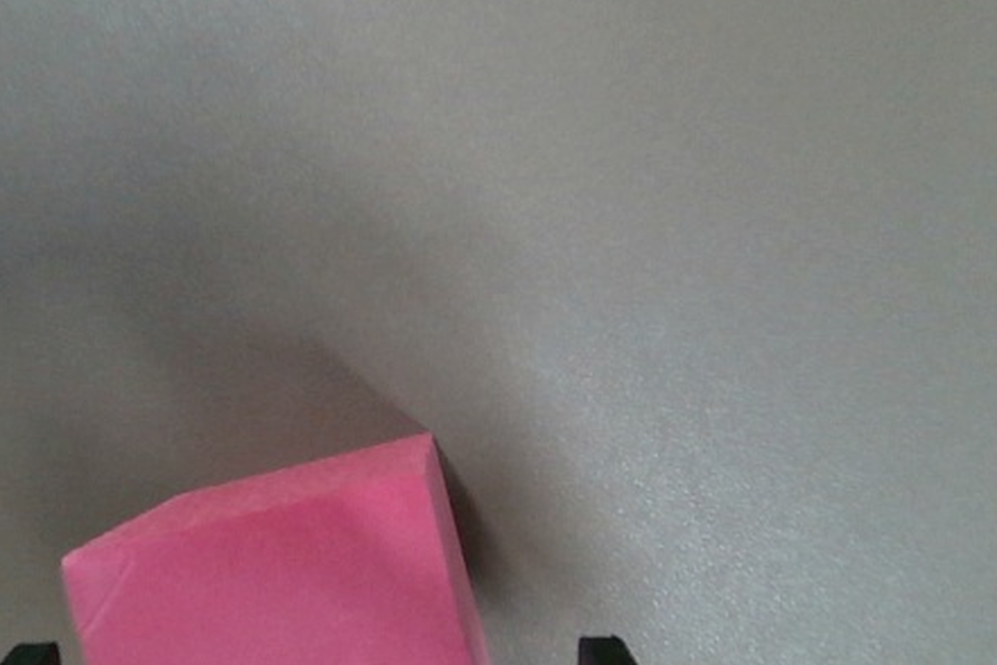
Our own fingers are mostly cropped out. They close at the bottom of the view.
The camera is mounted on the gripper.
What's the depth of the pink block at (288,659) in this frame? Measure in cm. Number only.
Answer: 13
